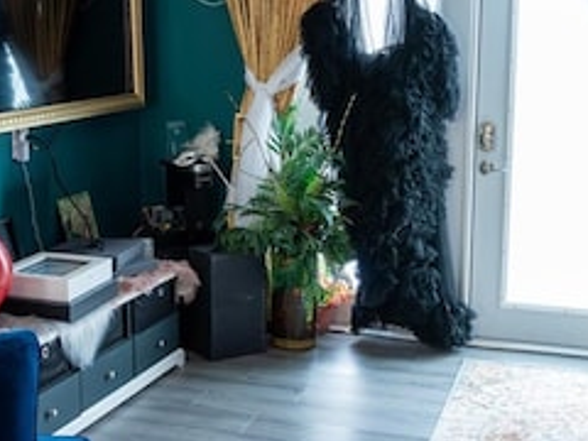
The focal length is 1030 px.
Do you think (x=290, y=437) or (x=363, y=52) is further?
(x=363, y=52)

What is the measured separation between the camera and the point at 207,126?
17.3 ft

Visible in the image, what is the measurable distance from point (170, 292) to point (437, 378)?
1220mm

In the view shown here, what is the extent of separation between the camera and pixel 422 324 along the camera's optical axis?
496 cm

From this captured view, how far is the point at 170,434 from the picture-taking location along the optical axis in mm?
3872

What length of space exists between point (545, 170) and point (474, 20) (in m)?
0.77

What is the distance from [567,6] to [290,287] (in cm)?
177

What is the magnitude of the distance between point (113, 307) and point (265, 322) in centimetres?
106

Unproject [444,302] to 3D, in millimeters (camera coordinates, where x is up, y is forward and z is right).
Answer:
(-383, 4980, 694)

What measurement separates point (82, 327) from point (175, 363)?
0.91 metres

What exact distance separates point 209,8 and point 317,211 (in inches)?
49.2

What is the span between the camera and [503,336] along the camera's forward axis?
5129 millimetres

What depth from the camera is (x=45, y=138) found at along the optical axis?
14.9 feet

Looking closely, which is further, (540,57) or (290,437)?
(540,57)

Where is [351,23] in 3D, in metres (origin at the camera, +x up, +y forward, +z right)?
(0.91, 4.83, 0.26)

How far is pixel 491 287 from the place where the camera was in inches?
201

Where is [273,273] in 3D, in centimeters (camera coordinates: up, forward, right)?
(-25, 488, -10)

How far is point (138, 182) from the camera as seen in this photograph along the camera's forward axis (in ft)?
17.9

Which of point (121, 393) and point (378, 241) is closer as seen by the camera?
point (121, 393)

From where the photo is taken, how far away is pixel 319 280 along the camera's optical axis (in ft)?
16.3

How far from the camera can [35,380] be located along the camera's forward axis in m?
2.27
